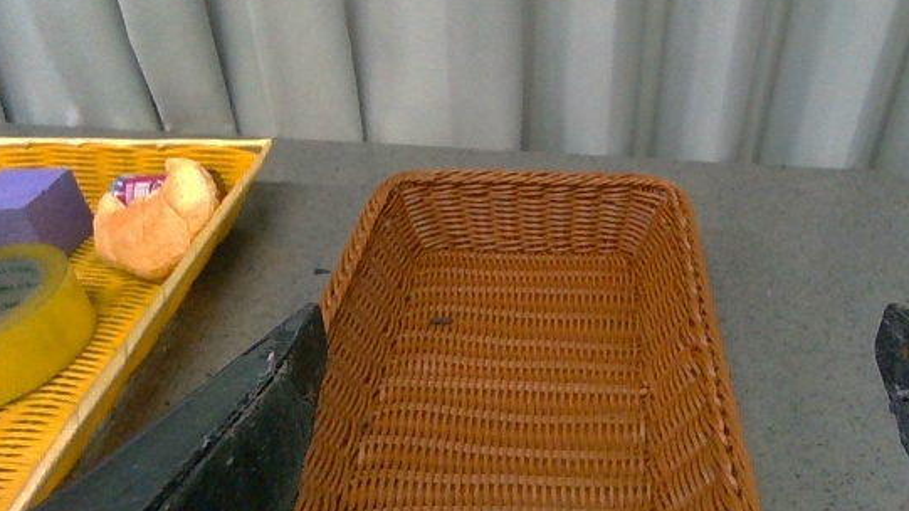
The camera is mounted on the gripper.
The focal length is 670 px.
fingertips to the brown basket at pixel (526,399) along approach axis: 8.3 in
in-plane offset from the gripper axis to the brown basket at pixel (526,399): Left 0.5 in and down 10.2 in
